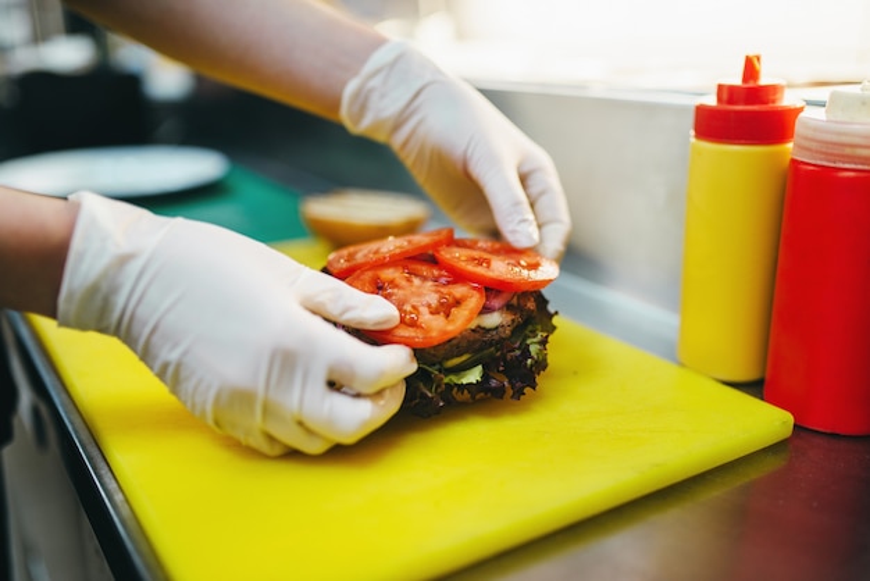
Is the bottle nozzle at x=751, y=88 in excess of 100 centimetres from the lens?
no
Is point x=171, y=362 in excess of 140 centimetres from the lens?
no
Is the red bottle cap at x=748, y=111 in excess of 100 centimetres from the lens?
no
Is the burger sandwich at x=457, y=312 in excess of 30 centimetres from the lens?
yes
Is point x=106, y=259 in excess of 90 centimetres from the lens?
no
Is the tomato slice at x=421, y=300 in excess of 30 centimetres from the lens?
yes
